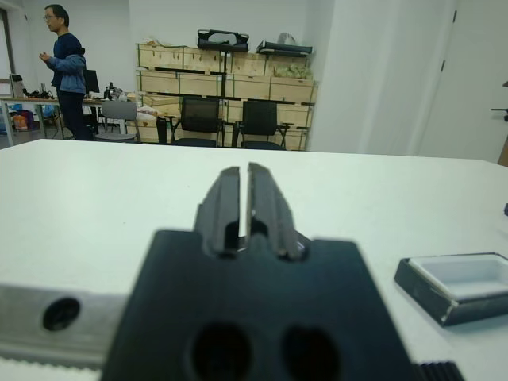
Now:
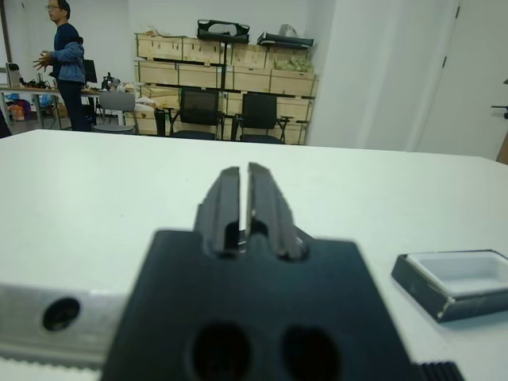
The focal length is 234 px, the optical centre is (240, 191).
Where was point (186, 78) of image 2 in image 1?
[187, 86]
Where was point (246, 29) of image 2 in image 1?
[245, 38]
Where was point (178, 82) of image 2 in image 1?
[179, 90]
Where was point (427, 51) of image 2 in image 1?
[425, 56]
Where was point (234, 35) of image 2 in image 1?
[234, 44]
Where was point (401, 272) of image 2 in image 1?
[403, 276]
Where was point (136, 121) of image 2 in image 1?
[137, 129]
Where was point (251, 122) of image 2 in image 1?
[251, 129]
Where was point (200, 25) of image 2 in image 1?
[200, 34]
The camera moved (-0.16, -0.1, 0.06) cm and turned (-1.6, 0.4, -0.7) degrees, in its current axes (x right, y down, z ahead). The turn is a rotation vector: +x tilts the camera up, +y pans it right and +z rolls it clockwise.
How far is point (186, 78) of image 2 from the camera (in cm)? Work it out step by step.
Same point in image 1: (187, 86)
Lens distortion: small
Without the rotation = (187, 86) rotated by (1.6, -0.4, 0.7) degrees = (186, 77)
Disparity in y = 77 − 78 = -1 px, too small to triangulate
Estimated depth ≈ 303.1 cm
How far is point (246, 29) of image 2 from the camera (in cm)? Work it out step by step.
Same point in image 1: (245, 38)
Lens distortion: small
Without the rotation = (245, 38) rotated by (1.6, -0.4, 0.7) degrees = (245, 29)
Disparity in x = 245 − 246 = -1 px, too small to triangulate
Estimated depth ≈ 292.1 cm
